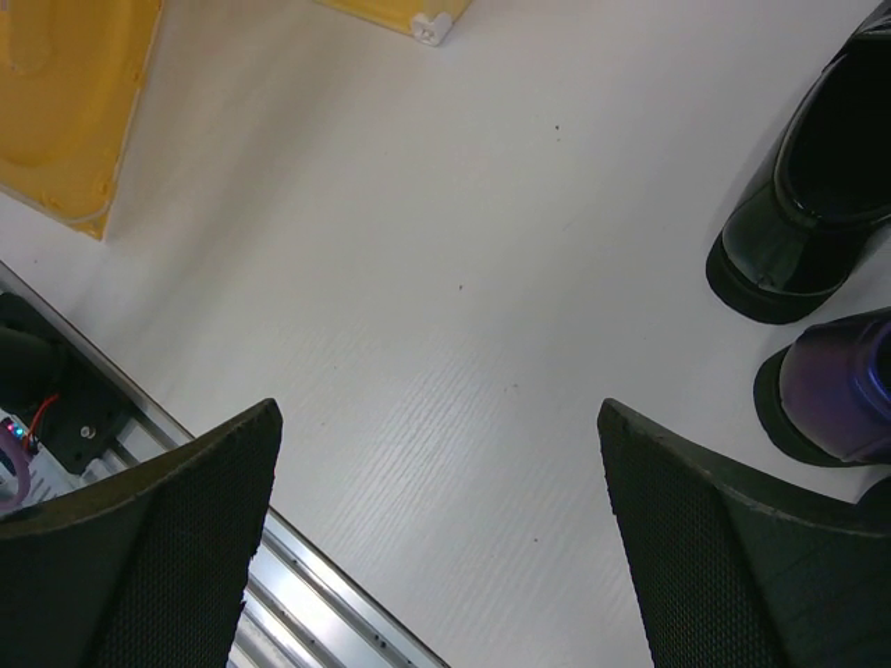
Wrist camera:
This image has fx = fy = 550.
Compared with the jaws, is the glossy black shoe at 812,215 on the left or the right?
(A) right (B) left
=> A
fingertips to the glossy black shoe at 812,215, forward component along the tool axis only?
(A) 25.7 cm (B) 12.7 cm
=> B
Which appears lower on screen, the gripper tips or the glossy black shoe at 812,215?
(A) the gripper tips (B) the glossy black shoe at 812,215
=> A
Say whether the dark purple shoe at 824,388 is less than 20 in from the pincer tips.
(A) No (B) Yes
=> B
